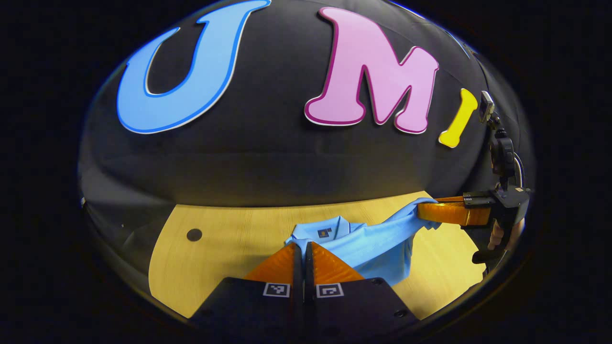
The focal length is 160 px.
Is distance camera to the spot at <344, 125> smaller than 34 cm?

Yep.

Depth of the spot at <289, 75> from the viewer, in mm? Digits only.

185

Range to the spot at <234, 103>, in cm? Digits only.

19.7

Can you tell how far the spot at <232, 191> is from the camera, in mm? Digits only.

353

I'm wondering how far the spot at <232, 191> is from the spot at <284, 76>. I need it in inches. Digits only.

12.4

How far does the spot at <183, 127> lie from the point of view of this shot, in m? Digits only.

0.189

